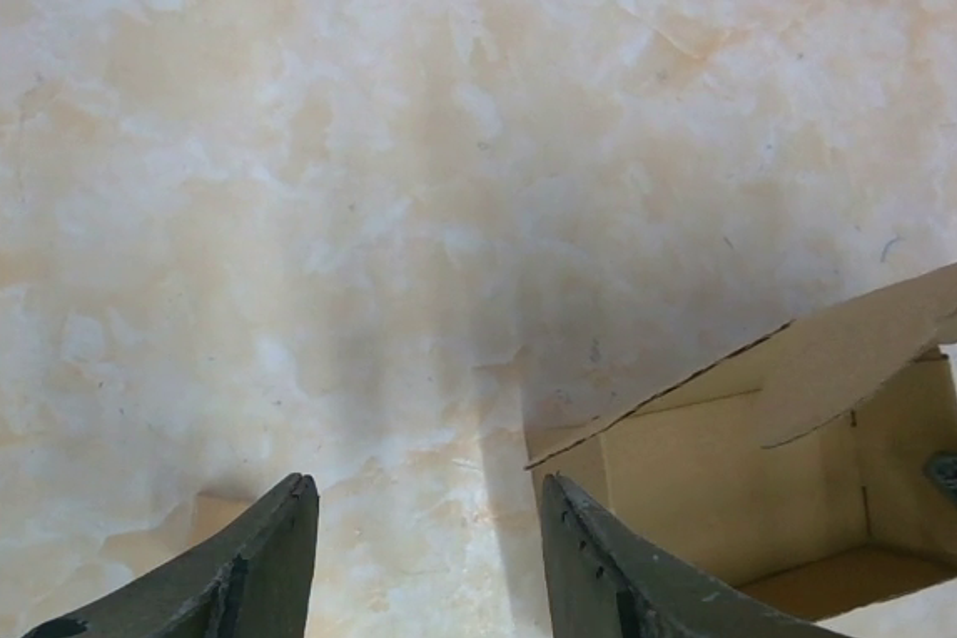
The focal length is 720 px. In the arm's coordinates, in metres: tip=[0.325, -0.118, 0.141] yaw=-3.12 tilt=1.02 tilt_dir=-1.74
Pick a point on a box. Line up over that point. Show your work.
Box: pixel (757, 466)
Where the gripper would land: (324, 490)
Error right in the picture ≈ 0.202 m
Error up in the picture ≈ 0.012 m
Picture right, in the arm's axes = (cos(yaw), sin(yaw)) = (cos(-3.12), sin(-3.12)) = (-1.000, -0.022)
Picture up, in the arm's axes = (-sin(yaw), cos(yaw)) = (0.022, -1.000)
Move = error right × picture right + error up × picture up = 0.202 × (-1.000, -0.022) + 0.012 × (0.022, -1.000) = (-0.202, -0.016) m
Target = tip + move = (0.325, -0.118) + (-0.202, -0.016) = (0.123, -0.134) m
Length of the move = √((-0.202)² + (-0.016)²) = 0.203 m
Already lined up (within 0.02 m)? 0.203 ≥ 0.02, so no
